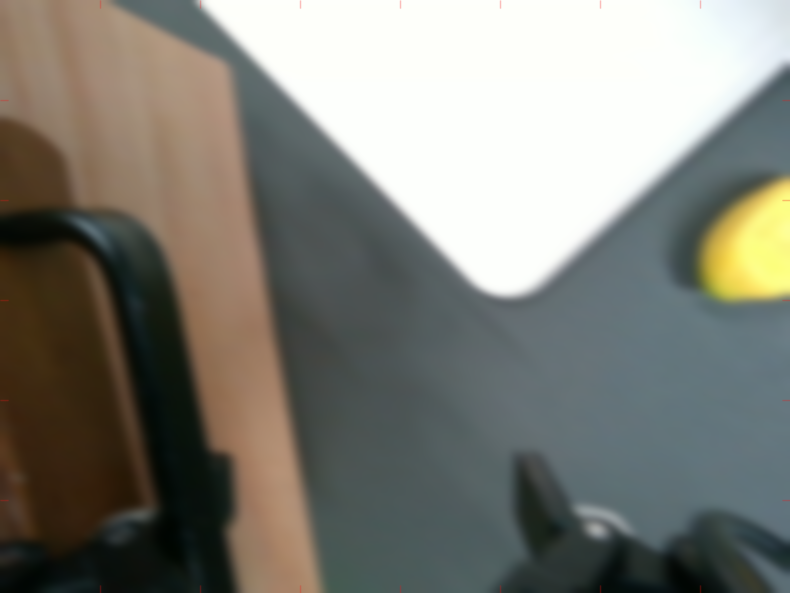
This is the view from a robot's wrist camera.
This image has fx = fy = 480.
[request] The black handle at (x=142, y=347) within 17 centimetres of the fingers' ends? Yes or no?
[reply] Yes.
